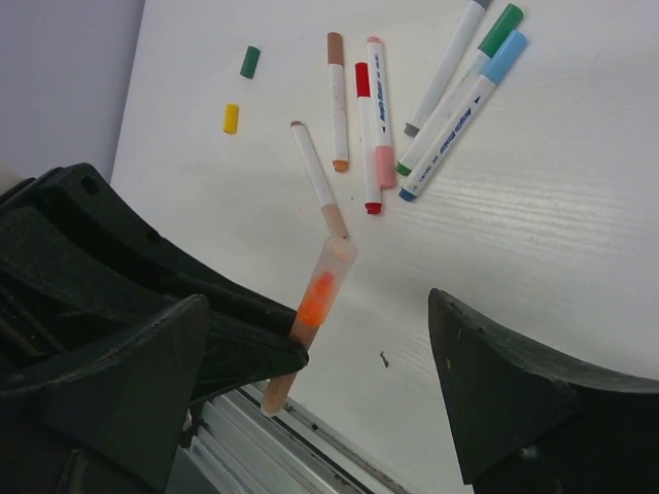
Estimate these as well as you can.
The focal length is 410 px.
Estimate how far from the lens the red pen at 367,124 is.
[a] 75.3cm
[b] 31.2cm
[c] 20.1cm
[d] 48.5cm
b

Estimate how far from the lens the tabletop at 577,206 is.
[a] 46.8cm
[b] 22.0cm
b

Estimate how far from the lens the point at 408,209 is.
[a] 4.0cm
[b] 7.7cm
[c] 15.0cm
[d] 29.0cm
d

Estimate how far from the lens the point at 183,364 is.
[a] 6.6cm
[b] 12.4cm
b

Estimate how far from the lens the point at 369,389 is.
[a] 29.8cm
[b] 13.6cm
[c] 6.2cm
a

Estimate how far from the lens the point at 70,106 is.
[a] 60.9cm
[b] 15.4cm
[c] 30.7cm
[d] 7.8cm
a

